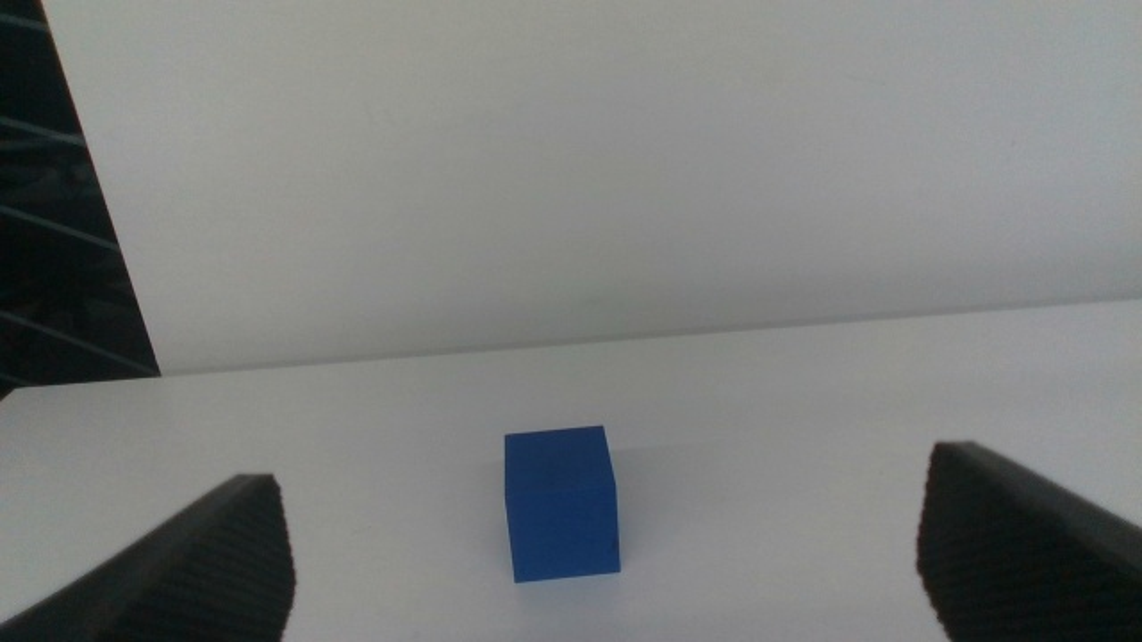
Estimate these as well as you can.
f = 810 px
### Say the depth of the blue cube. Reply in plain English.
The picture puts the blue cube at a depth of 35.4 cm.

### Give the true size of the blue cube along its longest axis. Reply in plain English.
The object referred to as the blue cube is roughly 6.6 cm long.

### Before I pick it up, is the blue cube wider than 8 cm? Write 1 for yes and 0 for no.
0

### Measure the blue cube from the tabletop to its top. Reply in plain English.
In this pose, the height of the blue cube is 5.4 cm.

